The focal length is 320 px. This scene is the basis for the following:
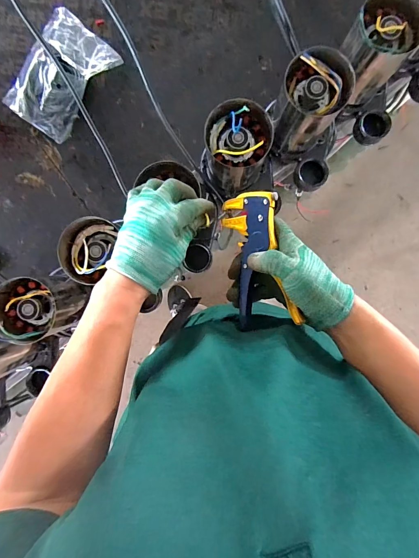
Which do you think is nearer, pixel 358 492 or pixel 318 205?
pixel 358 492

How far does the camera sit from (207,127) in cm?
43.0

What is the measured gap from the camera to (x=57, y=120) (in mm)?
578

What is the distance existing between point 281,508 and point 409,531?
0.07m

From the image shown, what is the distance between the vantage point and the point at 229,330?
388 millimetres

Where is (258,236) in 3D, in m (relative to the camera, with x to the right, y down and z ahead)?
(0.060, -0.054, 0.387)

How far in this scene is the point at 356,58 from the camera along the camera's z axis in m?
0.44

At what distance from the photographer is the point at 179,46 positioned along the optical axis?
1.889ft

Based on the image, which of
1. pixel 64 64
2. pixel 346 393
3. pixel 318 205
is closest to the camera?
pixel 346 393

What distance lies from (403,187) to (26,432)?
1.53 m

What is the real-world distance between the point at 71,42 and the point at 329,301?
24.57 inches

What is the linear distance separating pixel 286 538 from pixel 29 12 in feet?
2.81

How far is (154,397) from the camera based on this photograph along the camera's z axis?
33.1cm

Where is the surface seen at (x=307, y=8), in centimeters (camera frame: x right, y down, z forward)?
(18.2, -50.1, 56.5)

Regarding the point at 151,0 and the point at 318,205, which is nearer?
the point at 151,0

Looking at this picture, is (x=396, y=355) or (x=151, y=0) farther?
(x=151, y=0)

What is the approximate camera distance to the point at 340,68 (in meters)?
0.41

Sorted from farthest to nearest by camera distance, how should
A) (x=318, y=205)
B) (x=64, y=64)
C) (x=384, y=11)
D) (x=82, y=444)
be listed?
(x=318, y=205) → (x=64, y=64) → (x=384, y=11) → (x=82, y=444)

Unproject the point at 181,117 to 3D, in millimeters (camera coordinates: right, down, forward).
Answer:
(-53, -307, 588)

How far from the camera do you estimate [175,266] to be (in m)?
0.38

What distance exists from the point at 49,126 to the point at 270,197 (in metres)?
0.46

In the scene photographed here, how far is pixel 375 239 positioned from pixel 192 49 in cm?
109.4

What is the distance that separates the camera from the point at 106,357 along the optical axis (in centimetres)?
34.9
